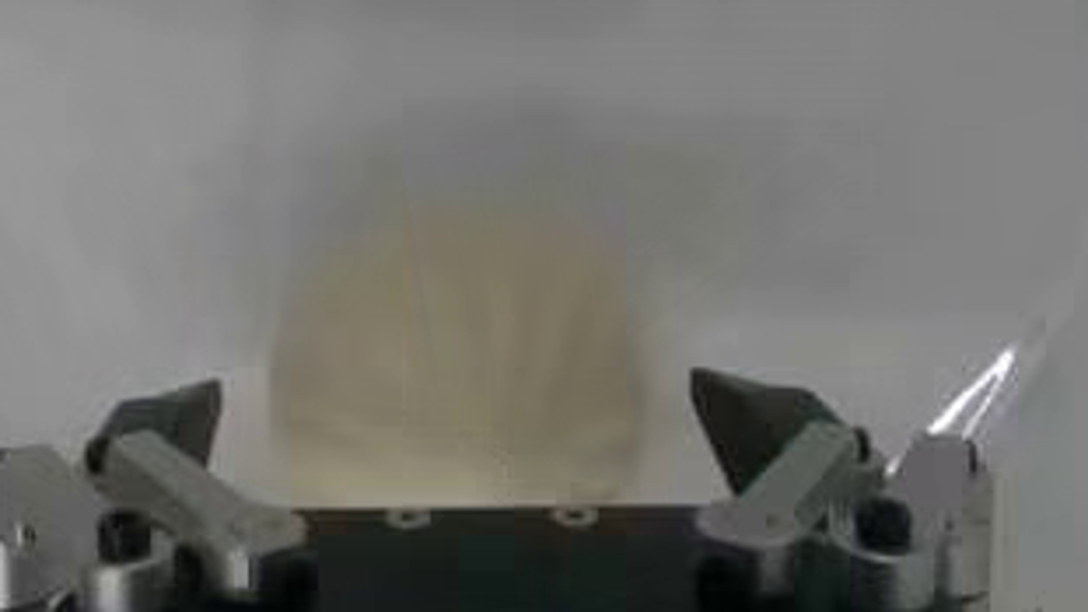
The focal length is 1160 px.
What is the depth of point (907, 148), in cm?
25.6
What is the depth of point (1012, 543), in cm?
28.4
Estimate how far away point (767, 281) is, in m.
0.260
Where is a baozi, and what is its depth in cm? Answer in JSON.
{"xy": [463, 347], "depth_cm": 25.2}
